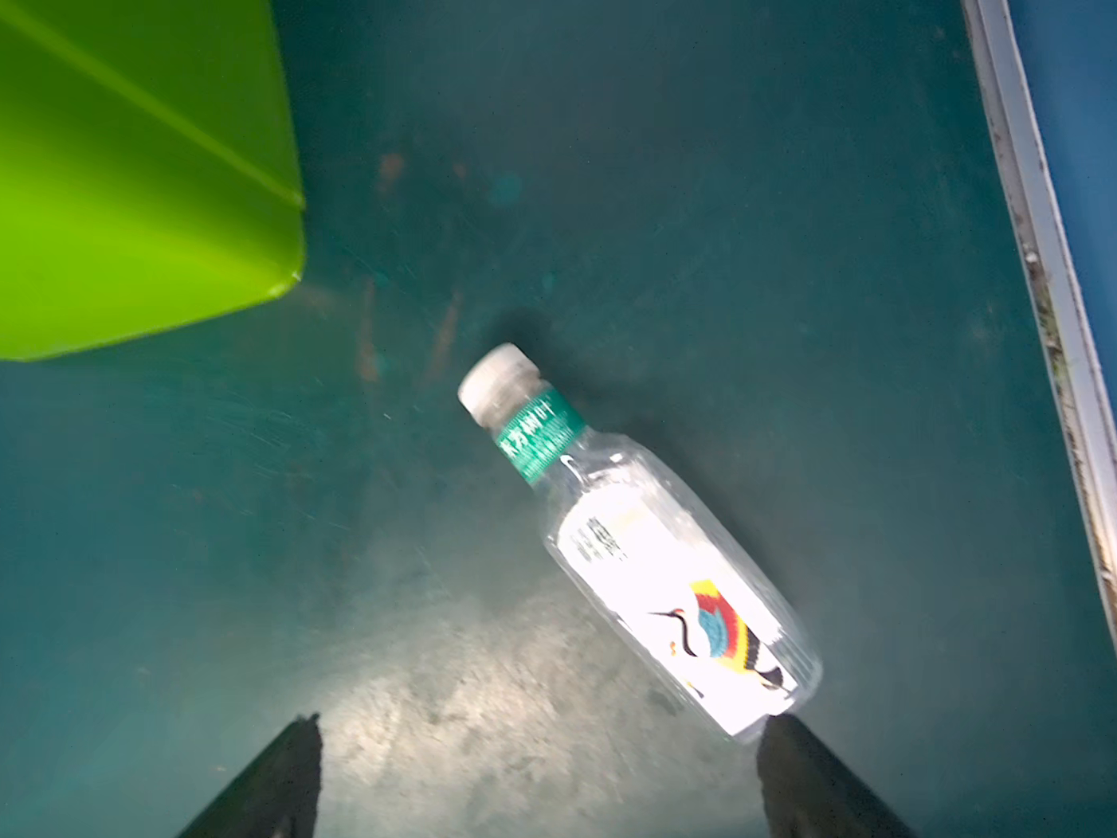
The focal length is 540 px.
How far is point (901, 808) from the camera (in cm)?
27.7
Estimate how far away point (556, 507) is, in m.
0.260
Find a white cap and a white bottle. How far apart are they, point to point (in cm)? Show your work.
White cap: pixel (503, 366), depth ≈ 26.2 cm
White bottle: pixel (640, 546), depth ≈ 24.2 cm
Offset in the image plane ≈ 10.0 cm
Depth offset = 26.2 - 24.2 = 2.0 cm
Total distance = √(offset in the image plane² + depth offset²) = √(10.0² + 2.0²) = 10.2 cm
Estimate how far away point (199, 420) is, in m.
0.328
